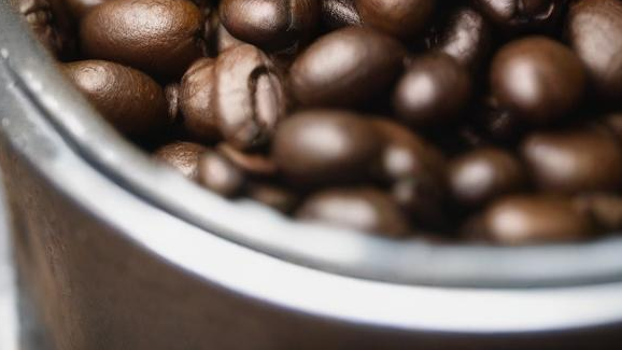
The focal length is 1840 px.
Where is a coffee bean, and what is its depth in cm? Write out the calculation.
Pixel: (145, 32)
Edge pixels: (79, 29), (202, 37)
Span in pixels = sqrt((202 - 79)^2 + (37 - 29)^2) = 123 px
True span ≈ 1.1 cm
Depth = focal length * true span / span in pixels = 1840 * 1.1 / 123 = 16.5 cm
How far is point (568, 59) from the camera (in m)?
0.157
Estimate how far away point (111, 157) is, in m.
0.151
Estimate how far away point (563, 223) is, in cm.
14.6
